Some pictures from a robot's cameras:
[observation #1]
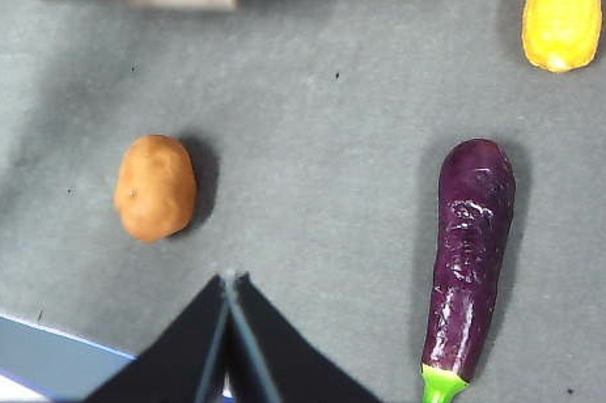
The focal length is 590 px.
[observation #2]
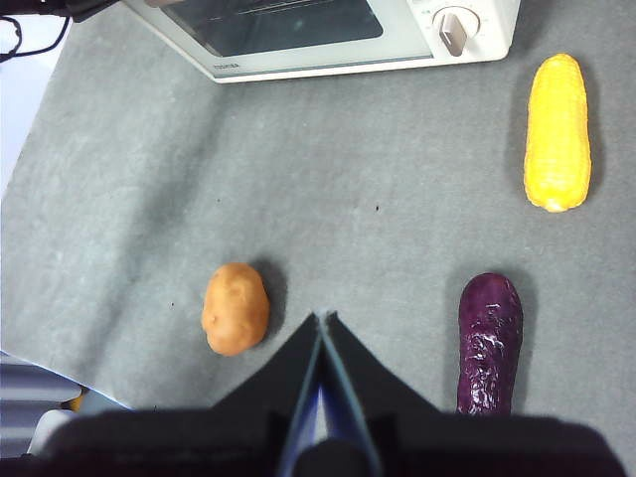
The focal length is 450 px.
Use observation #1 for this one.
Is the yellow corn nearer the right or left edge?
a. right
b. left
a
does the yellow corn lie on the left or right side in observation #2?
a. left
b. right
b
